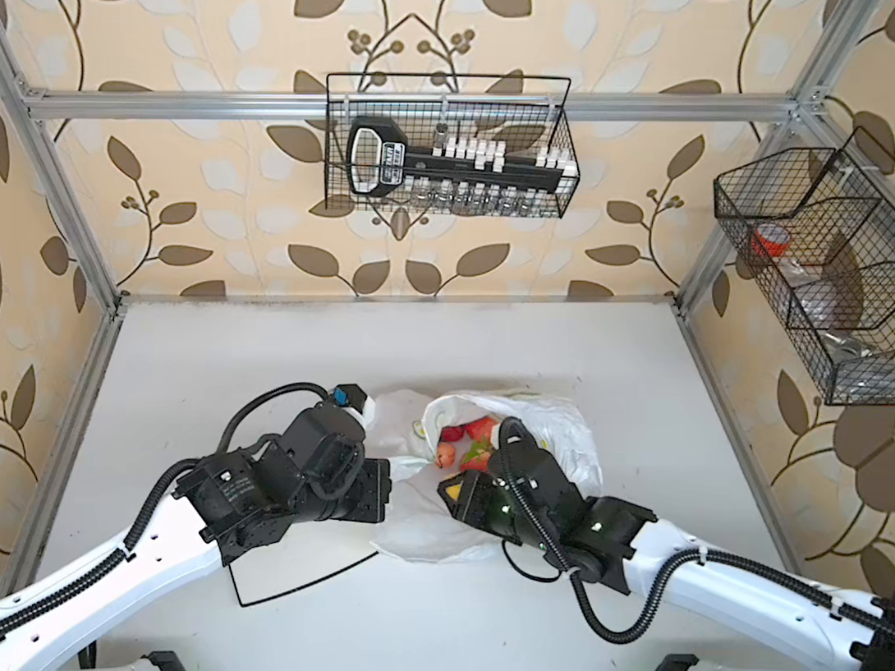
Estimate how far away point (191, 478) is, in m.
0.509
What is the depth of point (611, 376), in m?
1.109
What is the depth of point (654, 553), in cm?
54.4
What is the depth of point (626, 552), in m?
0.557
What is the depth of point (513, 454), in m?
0.644
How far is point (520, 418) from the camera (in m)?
0.744
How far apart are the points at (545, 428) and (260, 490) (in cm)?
37.2
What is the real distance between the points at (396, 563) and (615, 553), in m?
0.280
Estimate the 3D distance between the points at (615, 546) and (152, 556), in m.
0.415
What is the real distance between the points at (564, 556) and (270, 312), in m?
0.795
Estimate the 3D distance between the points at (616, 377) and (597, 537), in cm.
59.4
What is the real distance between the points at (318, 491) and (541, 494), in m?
0.226
